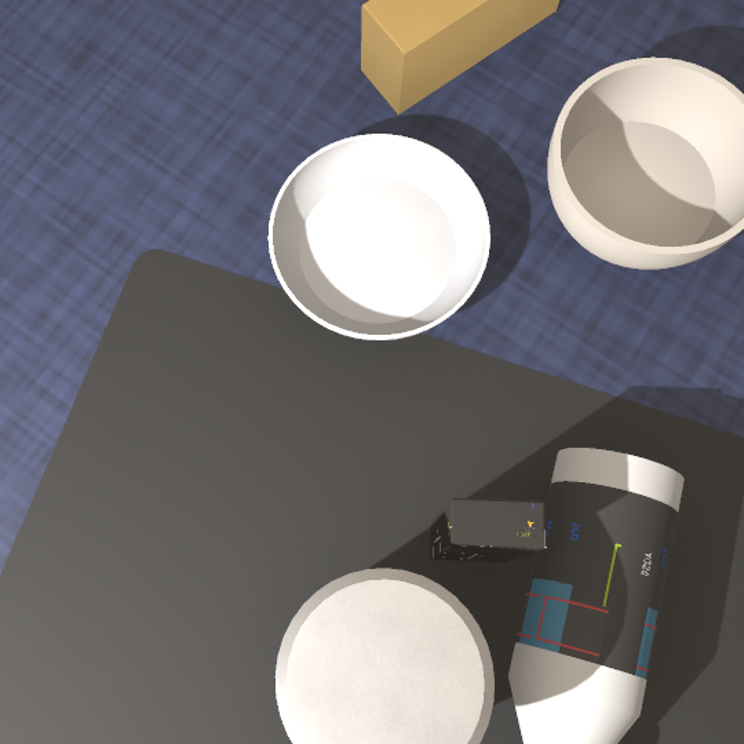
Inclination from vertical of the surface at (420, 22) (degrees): 90 degrees
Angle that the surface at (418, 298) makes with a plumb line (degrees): 90 degrees
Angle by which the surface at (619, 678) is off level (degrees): 22 degrees
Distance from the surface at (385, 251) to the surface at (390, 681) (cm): 22.3cm
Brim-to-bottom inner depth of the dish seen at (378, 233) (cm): 1.9cm
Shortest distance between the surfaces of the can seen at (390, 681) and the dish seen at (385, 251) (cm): 10.8cm
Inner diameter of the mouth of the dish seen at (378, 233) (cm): 10.2cm
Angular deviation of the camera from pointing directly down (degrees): 15 degrees
